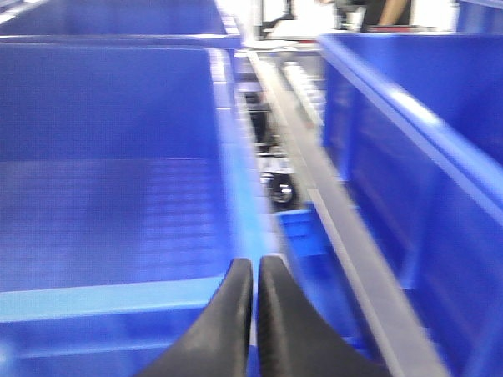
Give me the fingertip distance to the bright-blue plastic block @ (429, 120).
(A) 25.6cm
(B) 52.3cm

A

